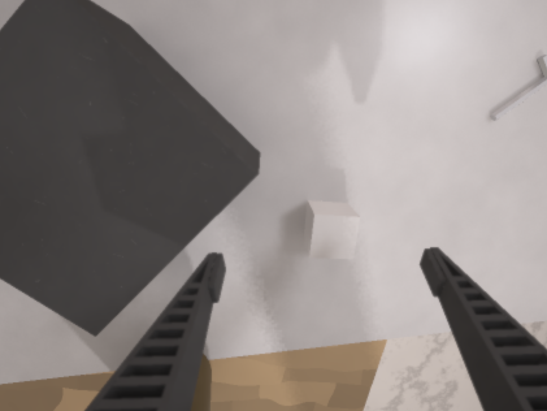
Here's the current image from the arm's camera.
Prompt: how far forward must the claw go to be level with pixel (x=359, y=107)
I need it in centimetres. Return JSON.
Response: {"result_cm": 9.3}

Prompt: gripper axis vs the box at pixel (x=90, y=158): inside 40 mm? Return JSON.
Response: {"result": false}

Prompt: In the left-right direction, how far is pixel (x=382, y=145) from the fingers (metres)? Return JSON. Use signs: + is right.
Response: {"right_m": 0.044}

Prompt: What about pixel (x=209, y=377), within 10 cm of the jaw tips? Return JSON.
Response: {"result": false}

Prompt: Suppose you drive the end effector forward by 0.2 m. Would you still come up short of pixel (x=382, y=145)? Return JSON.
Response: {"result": false}

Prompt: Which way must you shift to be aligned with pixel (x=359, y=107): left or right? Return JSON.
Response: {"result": "right"}

